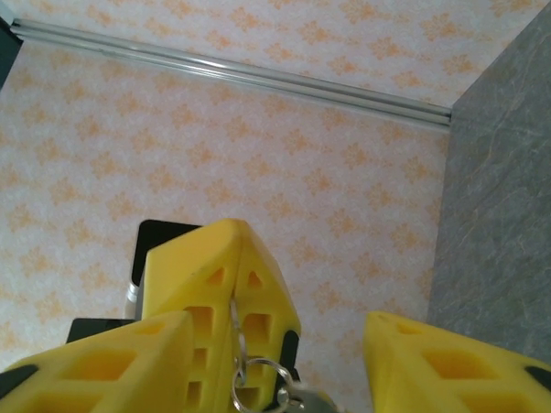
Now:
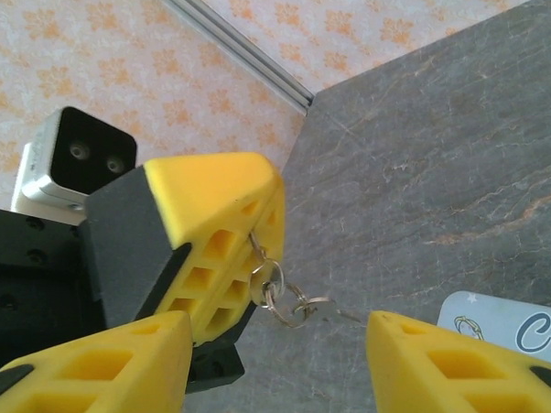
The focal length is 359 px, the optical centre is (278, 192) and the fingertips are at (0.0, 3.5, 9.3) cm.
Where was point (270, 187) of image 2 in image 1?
[231, 249]
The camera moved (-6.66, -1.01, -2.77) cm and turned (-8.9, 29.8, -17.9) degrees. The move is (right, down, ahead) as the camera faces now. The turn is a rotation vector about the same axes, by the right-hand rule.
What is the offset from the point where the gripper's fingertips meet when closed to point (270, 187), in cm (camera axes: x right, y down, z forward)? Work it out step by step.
Match in image 1: (231, 249)
Lens distortion: small
Corrected for the turn = (231, 249) rotated by (8.9, -29.8, 17.9) degrees = (-1, 144)
Shift in x = -1 - 270 = -271 px
Pixels from centre = -1 - 278 = -279 px
Depth = (focal length * move right - pixels from centre * move ahead) / shift = (359 * (-6.66) - (-279) * (-2.77)) / (-271) = (-2390.94 - 772.83) / (-271) = -3163.77 / (-271) = 11.7 cm
Right of the camera = (x - centre x) * depth / focal length = (270 - 278) * 11.7 / 359 = -0.3 cm
Down from the camera = (y - centre y) * depth / focal length = (187 - 192) * 11.7 / 359 = -0.2 cm
Offset = (right, down, depth) - fingertips = (-0.3, -0.2, 11.7) - (0.0, 3.5, 9.3) = (-0.3, -3.7, 2.4) cm
Between the fingers? no
